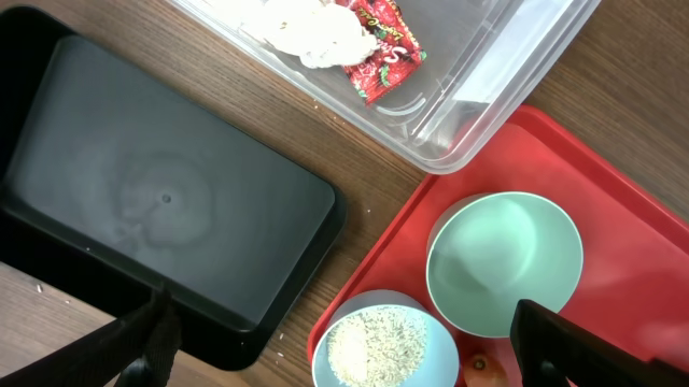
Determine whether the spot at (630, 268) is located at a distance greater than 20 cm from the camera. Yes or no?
Yes

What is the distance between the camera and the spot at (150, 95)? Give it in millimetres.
Approx. 277 mm

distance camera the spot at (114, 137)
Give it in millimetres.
Approx. 284 mm

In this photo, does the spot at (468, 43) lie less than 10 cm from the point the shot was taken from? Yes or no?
No

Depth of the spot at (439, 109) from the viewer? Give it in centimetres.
Approx. 27.8 cm

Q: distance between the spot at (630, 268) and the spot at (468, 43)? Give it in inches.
Approx. 10.0 in

